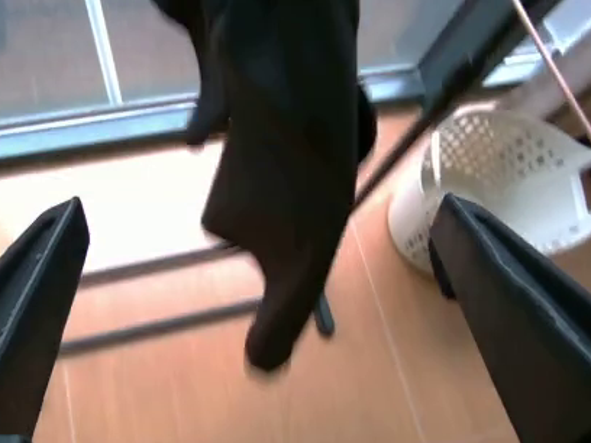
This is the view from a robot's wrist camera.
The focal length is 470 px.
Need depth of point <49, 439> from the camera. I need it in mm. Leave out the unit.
982

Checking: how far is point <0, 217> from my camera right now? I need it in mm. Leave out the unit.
1119

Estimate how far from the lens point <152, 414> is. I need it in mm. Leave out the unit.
1065

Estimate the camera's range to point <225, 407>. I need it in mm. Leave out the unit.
1121

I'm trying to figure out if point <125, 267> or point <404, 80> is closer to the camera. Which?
point <125, 267>

